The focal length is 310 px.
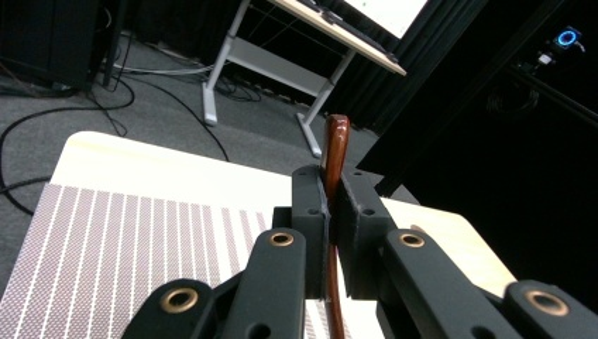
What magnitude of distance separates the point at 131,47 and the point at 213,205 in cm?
195.0

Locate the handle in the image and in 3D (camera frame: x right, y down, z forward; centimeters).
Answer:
(334,149), at (1.1, -0.7, 9.6)

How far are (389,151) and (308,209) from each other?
1777 millimetres

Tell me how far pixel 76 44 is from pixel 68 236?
126.3 cm

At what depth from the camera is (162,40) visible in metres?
2.007

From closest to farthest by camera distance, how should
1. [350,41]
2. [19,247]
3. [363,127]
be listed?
[19,247]
[350,41]
[363,127]

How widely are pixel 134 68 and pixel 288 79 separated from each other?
0.929 m

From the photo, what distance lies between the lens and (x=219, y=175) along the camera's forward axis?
403 mm

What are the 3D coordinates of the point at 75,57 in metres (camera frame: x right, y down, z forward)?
(-0.886, -0.446, 1.202)

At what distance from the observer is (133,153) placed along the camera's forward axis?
0.355 metres

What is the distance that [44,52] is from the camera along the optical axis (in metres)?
1.158

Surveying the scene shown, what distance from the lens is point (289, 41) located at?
207.6cm

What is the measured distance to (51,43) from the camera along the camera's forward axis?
1.144 meters

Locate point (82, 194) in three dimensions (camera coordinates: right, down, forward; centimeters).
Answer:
(-20.3, 2.3, 28.5)

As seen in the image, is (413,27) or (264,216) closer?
(264,216)

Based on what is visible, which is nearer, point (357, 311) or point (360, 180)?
point (360, 180)

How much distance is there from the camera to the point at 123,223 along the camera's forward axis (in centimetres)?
28.4

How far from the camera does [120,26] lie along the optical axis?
130.3 centimetres
